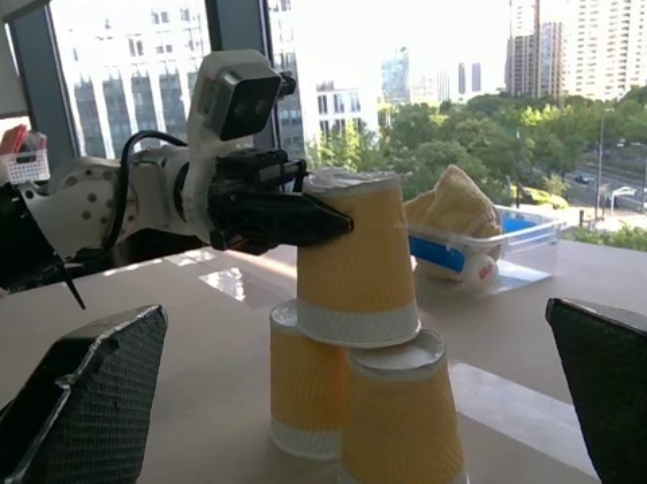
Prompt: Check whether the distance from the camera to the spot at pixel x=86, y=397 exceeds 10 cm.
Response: No.

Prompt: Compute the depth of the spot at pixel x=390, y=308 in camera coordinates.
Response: It's about 28.8 cm away.

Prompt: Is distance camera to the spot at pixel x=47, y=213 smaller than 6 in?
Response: No.

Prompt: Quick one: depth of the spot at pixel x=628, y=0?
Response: Depth: 85.7 cm.

